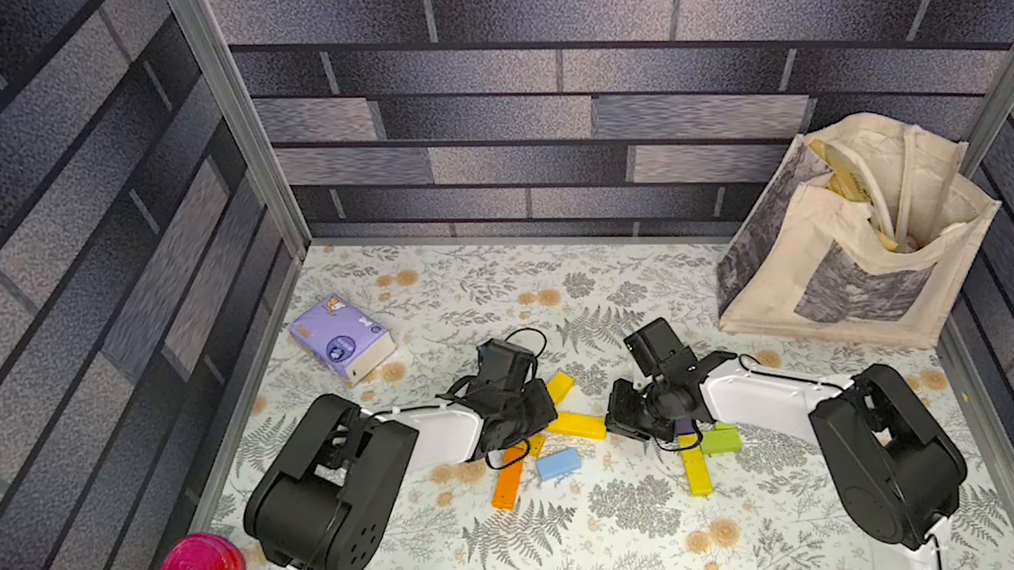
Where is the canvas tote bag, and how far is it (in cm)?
(853, 228), 88.9 cm
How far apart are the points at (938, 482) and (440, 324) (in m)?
0.796
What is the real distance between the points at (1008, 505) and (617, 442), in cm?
56.9
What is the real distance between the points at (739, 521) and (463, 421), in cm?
44.3
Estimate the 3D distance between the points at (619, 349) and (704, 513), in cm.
29.9
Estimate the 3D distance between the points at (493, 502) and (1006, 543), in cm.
69.8
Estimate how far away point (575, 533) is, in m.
0.887
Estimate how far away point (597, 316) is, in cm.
112.5
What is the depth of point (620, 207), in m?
1.225
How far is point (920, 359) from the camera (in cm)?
107.2
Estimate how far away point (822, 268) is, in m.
0.951
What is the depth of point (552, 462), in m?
0.956
